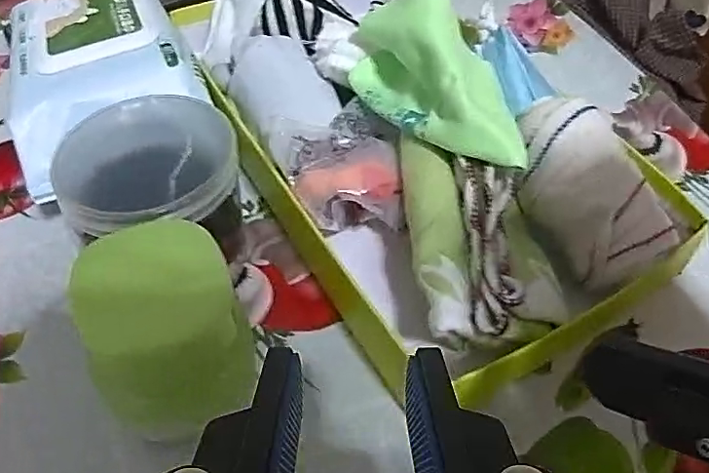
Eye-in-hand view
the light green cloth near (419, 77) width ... 47 mm.
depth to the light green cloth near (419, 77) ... 236 mm.
